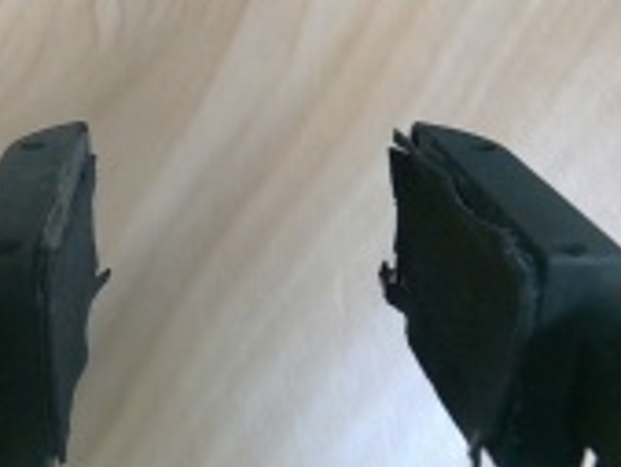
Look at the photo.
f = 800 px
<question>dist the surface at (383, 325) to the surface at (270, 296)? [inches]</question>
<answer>It comes to 1.1 in.</answer>
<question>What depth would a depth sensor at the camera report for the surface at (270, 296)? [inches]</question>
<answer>Depth: 7.7 in.</answer>
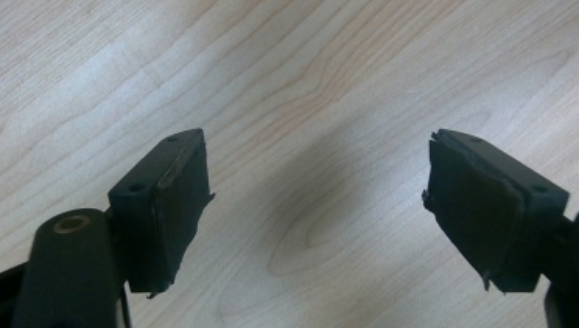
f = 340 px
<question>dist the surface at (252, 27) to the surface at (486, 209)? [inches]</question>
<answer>It comes to 4.9 in.</answer>
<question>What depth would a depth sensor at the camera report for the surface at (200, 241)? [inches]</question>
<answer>Depth: 6.2 in.</answer>
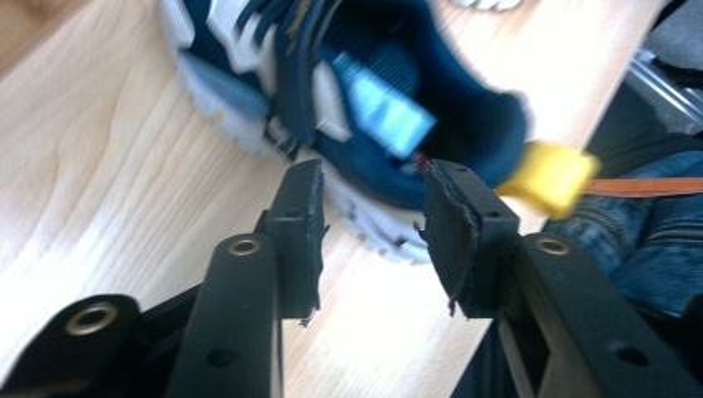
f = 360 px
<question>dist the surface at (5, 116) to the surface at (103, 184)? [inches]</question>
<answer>It comes to 2.5 in.</answer>
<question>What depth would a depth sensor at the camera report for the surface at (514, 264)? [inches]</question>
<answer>Depth: 3.1 in.</answer>
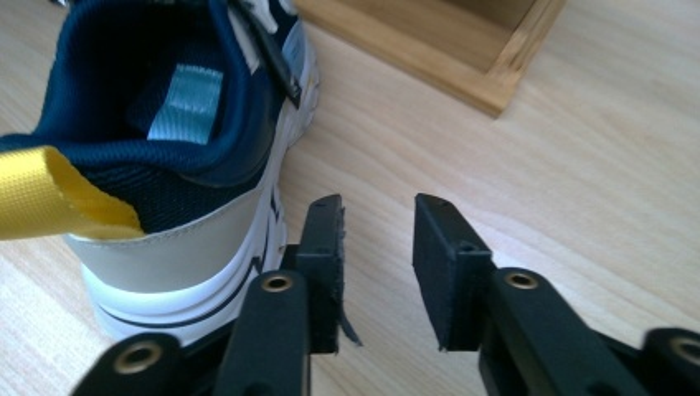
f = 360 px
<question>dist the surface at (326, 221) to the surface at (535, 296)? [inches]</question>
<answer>It comes to 1.9 in.</answer>
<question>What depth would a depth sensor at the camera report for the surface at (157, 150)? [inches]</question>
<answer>Depth: 3.4 in.</answer>
